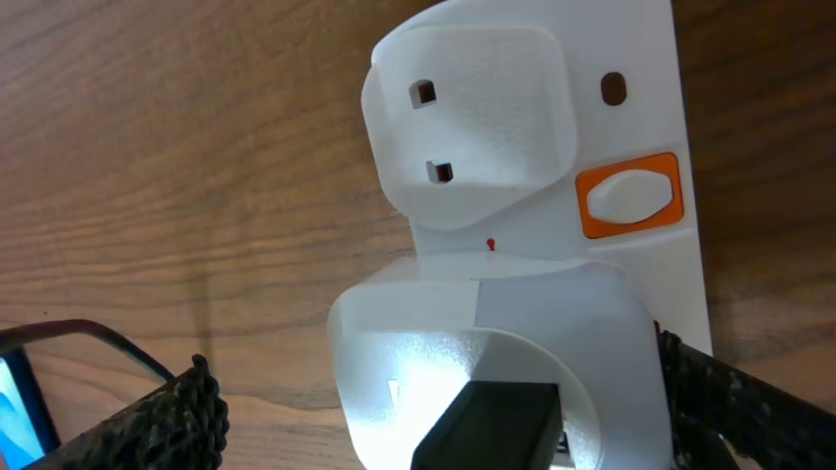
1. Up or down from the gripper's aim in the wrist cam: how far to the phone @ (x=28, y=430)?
17.1 centimeters down
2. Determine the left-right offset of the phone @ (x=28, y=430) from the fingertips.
26.4 centimeters to the left
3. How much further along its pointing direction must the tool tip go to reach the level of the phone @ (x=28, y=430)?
about 13.2 centimeters
